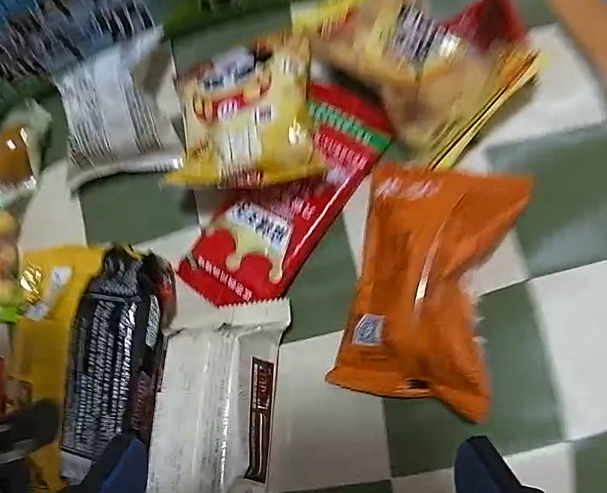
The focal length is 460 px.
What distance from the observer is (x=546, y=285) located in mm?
196

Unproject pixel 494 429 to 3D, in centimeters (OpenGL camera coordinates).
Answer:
(8.5, -7.8, -18.0)

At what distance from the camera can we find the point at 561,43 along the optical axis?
9.39 inches

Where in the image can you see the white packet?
(213, 416)

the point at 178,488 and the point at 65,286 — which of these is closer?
the point at 178,488

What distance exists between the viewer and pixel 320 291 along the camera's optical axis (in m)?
0.226

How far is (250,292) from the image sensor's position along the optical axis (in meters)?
0.230

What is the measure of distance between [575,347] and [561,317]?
0.61 inches

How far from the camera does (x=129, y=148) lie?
274 mm

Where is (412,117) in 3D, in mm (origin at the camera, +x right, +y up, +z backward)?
(55, 68, -228)

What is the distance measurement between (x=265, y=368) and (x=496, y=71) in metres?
0.200

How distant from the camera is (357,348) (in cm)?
20.3

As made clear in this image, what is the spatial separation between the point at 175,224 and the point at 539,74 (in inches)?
9.14

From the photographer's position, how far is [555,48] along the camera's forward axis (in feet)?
0.783

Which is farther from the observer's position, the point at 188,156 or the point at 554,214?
the point at 188,156

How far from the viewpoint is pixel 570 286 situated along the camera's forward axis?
19.3 centimetres

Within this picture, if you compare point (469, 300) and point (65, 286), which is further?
point (65, 286)

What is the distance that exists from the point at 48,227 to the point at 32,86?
0.114m
